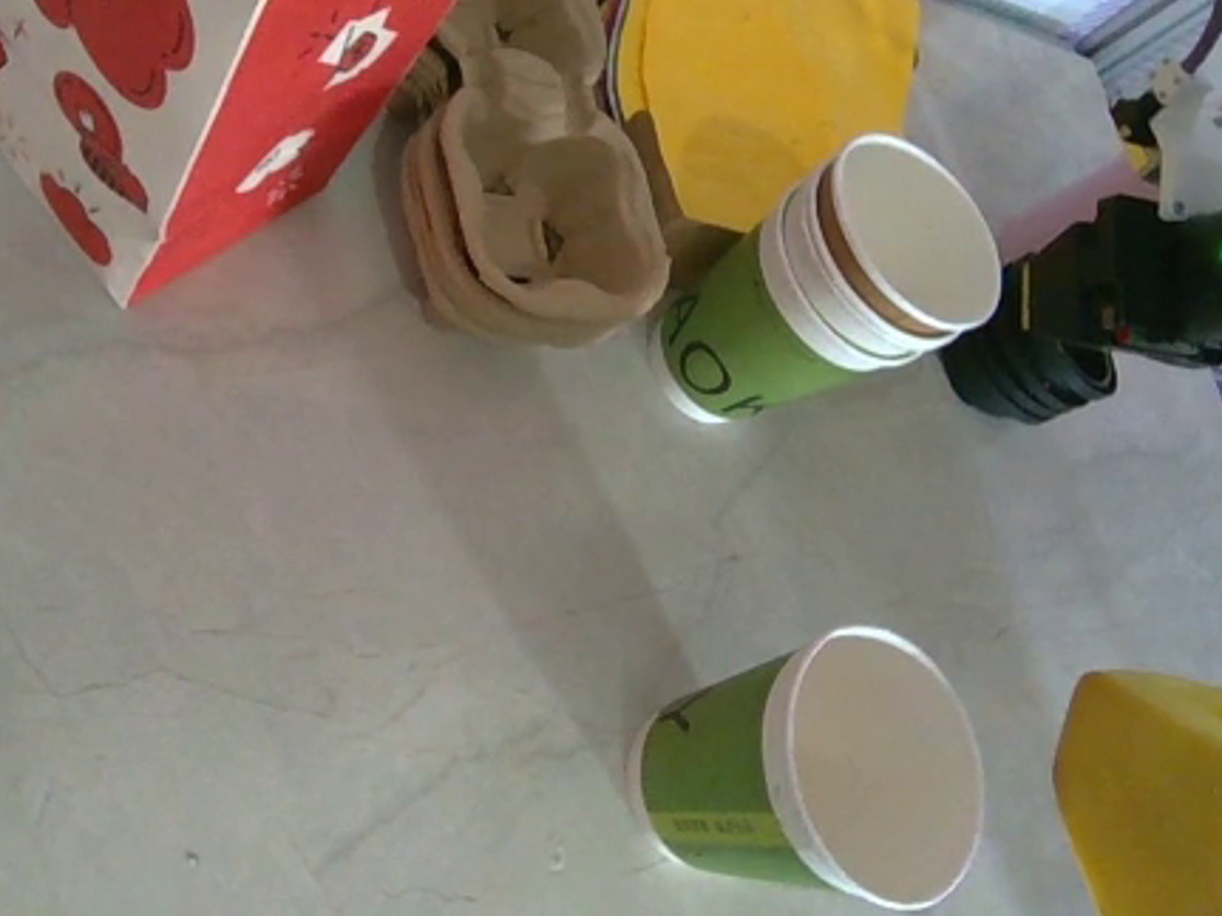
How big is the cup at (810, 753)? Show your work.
True size ≈ 12.1 cm
Endpoints: (649, 721), (982, 789)
Size in the image = √((982 − 649)² + (789 − 721)²) = 340 px
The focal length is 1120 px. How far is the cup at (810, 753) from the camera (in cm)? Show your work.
Depth = focal length × true size ÷ size in the image = 1120 × 12.1 ÷ 340 = 39.9 cm
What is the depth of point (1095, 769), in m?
0.09
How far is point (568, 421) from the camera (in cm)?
49.8
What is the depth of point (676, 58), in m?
0.58
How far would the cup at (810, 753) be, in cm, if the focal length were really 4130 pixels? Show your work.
Depth = focal length × true size ÷ size in the image = 4130 × 12.1 ÷ 340 = 147.0 cm
